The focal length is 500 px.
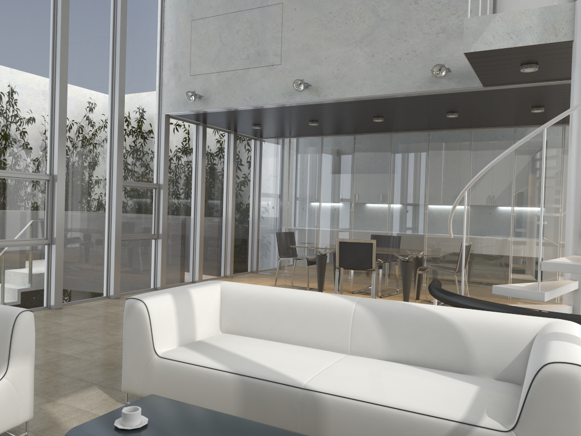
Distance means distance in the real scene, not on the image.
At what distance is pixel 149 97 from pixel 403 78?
3.78m

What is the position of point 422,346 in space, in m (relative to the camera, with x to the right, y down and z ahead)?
(0.79, 0.77, 3.00)

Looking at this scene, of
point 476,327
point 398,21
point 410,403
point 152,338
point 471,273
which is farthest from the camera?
point 471,273

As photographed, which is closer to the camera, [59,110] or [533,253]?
[59,110]

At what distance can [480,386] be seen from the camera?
2.64 metres

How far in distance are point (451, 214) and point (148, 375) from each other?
2634mm

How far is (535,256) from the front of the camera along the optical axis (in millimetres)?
7730

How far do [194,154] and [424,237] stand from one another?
4.12 m

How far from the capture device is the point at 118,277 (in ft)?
22.8

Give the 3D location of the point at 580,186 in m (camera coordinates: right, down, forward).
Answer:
(2.26, -0.25, 3.92)

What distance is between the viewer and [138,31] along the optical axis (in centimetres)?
725

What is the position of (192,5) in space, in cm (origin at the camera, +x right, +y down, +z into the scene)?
(-144, -311, 739)

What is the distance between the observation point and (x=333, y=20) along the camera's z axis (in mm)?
6327

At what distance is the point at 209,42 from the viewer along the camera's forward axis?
7248 mm

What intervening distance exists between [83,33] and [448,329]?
5834 mm

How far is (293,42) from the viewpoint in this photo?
6.60 metres

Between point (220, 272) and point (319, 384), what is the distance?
675cm

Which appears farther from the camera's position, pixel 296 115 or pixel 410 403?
pixel 296 115

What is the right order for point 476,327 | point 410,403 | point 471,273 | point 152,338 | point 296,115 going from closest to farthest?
1. point 410,403
2. point 476,327
3. point 152,338
4. point 296,115
5. point 471,273

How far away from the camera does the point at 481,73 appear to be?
4987 mm

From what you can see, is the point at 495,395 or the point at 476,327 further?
the point at 476,327

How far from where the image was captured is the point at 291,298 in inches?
137

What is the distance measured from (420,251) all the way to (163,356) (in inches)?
201
